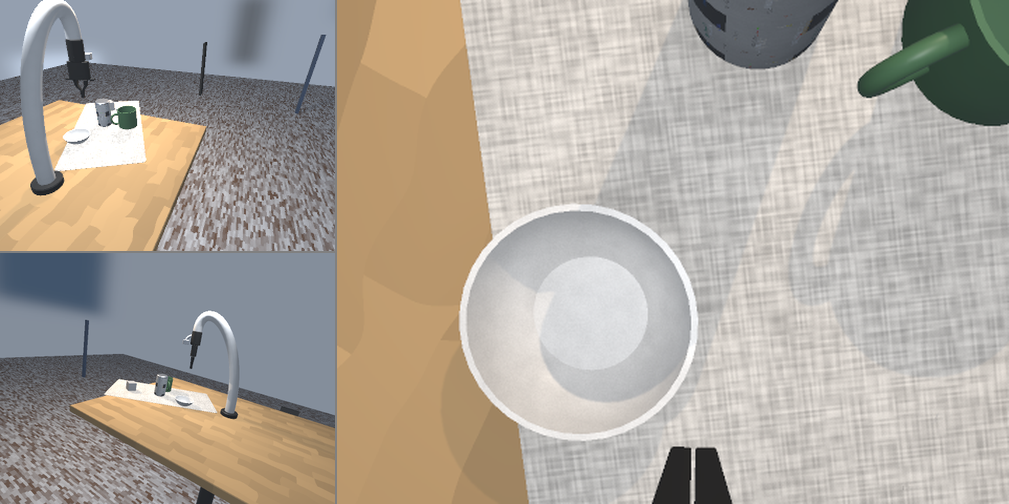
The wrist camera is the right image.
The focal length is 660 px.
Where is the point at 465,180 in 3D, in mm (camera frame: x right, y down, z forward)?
(-101, -35, 327)

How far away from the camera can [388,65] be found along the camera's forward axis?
32.6cm

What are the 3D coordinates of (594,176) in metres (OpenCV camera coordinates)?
(-0.037, -0.036, 0.322)

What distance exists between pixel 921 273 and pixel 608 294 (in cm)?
15.3

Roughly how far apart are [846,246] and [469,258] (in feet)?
0.60

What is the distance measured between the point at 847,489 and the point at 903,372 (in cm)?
6.5

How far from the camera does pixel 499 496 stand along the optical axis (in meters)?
0.34

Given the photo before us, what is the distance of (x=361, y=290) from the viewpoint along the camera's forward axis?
334 millimetres

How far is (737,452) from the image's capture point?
0.33 meters

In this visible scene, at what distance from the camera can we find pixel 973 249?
0.31 meters

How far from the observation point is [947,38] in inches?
9.26

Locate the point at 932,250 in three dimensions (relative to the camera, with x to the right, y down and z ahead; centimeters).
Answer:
(12.6, 0.0, 31.3)

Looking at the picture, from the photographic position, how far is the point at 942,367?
0.32m

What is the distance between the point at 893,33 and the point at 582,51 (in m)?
0.15

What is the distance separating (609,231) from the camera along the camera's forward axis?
306 mm

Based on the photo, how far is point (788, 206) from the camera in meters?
0.32

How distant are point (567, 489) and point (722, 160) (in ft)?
0.59
